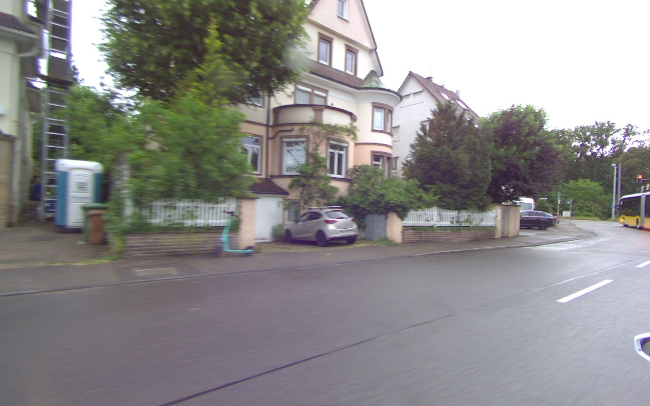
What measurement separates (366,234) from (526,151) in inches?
383

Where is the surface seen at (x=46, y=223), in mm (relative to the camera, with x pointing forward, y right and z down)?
(11625, -9796, 603)

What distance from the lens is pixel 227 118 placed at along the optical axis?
847 centimetres

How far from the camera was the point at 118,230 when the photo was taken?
789 cm

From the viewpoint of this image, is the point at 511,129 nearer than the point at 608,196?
Yes

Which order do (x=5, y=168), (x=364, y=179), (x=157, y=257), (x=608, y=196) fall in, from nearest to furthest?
(x=157, y=257) → (x=5, y=168) → (x=364, y=179) → (x=608, y=196)

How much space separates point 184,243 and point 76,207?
495 cm

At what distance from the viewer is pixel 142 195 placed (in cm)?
806

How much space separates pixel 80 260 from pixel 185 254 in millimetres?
2168

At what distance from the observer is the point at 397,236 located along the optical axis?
557 inches

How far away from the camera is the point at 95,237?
943 cm

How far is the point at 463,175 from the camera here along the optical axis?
1493 cm

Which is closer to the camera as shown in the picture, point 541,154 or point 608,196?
point 541,154

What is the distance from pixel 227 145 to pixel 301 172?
7.55m

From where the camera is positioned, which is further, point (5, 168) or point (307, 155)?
point (307, 155)

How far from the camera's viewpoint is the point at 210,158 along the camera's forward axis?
868 centimetres

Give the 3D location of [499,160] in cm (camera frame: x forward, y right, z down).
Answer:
(1747, 904, -228)

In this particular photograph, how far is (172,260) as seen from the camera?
797 centimetres

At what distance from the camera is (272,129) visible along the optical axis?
1787cm

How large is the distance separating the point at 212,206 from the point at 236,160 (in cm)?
141

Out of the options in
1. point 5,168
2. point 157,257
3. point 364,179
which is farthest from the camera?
point 364,179

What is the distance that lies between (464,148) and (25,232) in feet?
54.3

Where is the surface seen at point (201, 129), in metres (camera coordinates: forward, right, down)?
(8.76, -3.31, -1.92)
